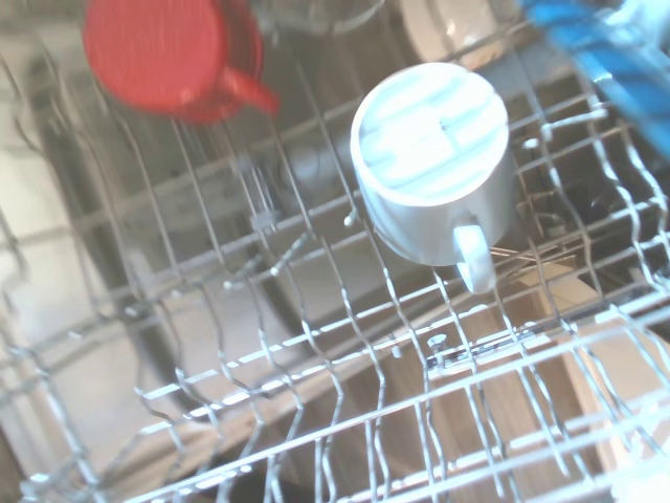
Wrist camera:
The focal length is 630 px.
To correct an aim that landed on the mug cup at pixel (433, 161) when the red cup at pixel (178, 58) was the target, which way in the image should it move, right or left? Answer: Left.
If a scanner bar swept this photo starting at its right side, which would it pass over later, the mug cup at pixel (433, 161) or the red cup at pixel (178, 58)? Answer: The red cup.
